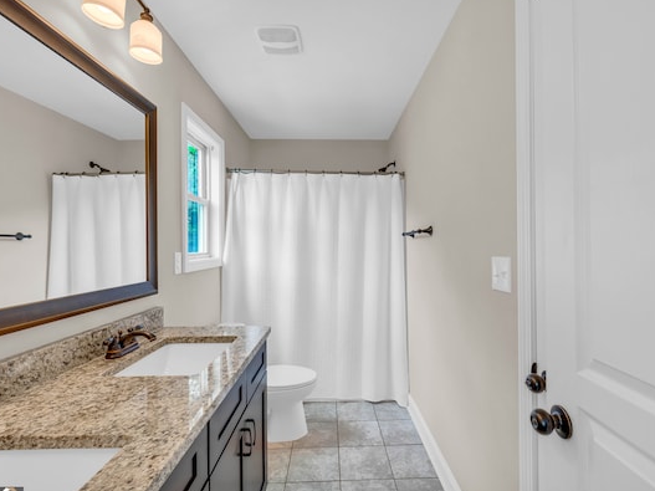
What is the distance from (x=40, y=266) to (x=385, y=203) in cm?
234

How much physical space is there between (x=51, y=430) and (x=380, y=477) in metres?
1.72

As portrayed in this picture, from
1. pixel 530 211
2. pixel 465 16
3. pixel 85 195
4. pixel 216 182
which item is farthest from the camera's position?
pixel 216 182

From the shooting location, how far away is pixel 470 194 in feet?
5.06

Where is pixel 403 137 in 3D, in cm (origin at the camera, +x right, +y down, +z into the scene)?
(63, -88, 293)

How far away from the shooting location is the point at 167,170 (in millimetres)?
1882

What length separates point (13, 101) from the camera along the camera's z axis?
40.0 inches

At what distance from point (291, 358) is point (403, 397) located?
37.1 inches

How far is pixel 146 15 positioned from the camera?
4.53 ft

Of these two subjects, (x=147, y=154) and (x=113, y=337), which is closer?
(x=113, y=337)

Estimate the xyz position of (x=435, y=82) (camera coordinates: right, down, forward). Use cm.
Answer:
(62, -92, 203)

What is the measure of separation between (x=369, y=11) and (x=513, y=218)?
1227 millimetres

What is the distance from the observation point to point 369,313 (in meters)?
2.94

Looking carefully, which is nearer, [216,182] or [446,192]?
[446,192]

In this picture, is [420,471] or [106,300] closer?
[106,300]

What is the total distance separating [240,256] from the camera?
2.95 metres

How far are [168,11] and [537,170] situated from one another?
1781 millimetres

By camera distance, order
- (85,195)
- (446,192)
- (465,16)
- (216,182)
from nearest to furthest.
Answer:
1. (85,195)
2. (465,16)
3. (446,192)
4. (216,182)

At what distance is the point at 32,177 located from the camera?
107cm

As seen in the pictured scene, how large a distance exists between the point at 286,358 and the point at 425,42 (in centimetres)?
242

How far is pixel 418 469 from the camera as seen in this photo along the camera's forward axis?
80.0 inches

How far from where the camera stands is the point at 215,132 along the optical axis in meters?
2.60

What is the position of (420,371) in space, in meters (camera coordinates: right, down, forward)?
(0.66, 0.88, 2.50)
